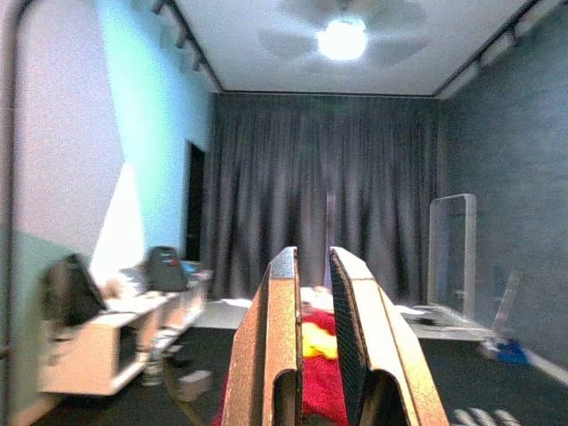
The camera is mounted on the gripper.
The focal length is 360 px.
Prompt: Give me the depth of pixel (x=258, y=400).
Response: 6 centimeters

Prompt: Where along the depth axis is pixel (x=365, y=307), counting from the camera?
Response: 8 centimeters

Prompt: Work out how far pixel (x=277, y=287) is from the camera's viewpoint.
Response: 8 centimeters

